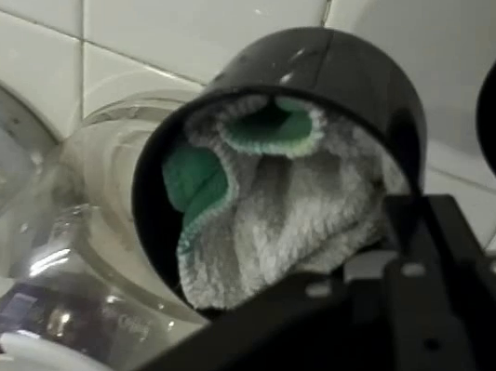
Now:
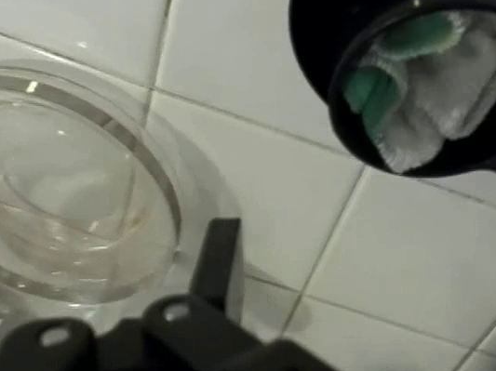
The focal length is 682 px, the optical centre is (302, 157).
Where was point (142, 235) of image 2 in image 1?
hidden
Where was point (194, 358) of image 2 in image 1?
on the gripper
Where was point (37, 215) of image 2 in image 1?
hidden
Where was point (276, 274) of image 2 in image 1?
hidden
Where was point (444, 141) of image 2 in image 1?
moved
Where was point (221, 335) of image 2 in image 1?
on the gripper
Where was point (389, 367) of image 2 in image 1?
out of view
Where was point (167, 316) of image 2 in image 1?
on the gripper
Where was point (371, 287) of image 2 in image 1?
out of view
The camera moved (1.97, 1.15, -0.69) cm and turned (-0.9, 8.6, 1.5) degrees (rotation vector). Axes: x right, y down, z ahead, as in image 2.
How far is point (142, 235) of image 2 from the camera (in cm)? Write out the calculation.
In image 1: hidden, so can't triangulate
Depth by eye ≈ 37.4 cm
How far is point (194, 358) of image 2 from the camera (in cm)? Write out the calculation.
In image 1: it moves with the camera, so can't triangulate
Depth by eye ≈ 10.2 cm
